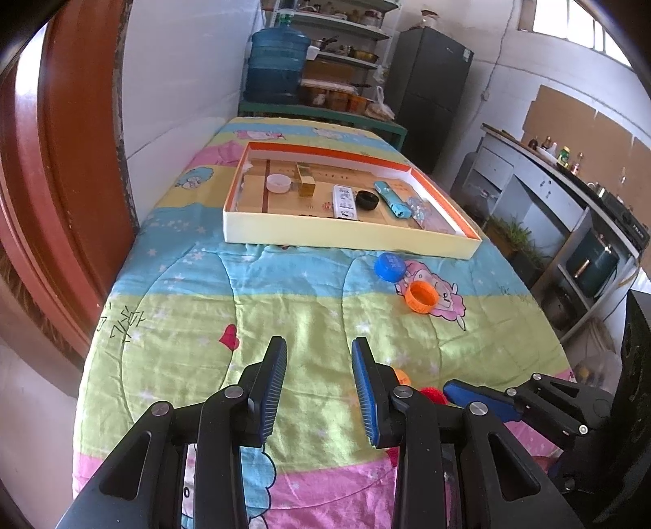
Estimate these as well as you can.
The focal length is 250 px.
Give me the depth of the surface at (x=420, y=104).
Answer:
1.653 m
the camera and the surface at (x=237, y=215) less than 0.3 m apart? Write 1 for yes and 0 for no.
Answer:
1
Compute the depth of the surface at (x=352, y=312) in camera coordinates.
Answer:
0.197 m
Quick one: depth of the surface at (x=413, y=435)?
Answer:
0.059 m
How far does the surface at (x=423, y=161) lie from the point of view of this shot?
Answer:
2.093 m
Does the surface at (x=384, y=401) lie beyond 0.1 m of the camera? Write 1 for yes and 0 for no.
Answer:
0
